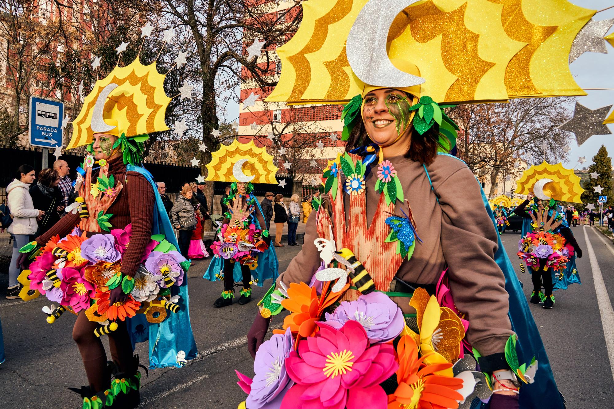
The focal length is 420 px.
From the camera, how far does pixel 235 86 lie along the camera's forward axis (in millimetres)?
12766

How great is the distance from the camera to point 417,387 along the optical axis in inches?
52.1

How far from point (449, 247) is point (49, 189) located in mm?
6949

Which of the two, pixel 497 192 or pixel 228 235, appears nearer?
pixel 228 235

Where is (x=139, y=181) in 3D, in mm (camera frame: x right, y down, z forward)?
(-1166, -160, 2904)

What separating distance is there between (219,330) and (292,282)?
11.8ft

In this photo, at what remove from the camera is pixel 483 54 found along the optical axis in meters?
1.74

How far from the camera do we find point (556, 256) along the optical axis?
6.75 metres

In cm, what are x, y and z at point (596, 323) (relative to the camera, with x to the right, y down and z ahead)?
(419, 173, 602)

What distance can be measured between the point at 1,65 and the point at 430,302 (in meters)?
23.9

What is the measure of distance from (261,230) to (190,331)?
3.48 metres

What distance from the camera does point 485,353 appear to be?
1.46m

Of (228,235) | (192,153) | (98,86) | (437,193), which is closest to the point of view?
(437,193)

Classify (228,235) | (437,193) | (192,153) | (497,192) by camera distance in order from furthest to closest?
1. (497,192)
2. (192,153)
3. (228,235)
4. (437,193)

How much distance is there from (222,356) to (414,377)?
10.9ft

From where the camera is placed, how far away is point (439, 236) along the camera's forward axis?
1612 millimetres

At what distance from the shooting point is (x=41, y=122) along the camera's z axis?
660 cm

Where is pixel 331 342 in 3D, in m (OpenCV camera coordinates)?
(0.08, 0.45, 1.37)

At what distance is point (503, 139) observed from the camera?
27734mm

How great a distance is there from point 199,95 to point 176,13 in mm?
2314

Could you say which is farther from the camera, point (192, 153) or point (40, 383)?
point (192, 153)

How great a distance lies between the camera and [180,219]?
9.44 metres

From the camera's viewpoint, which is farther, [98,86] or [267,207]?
[267,207]
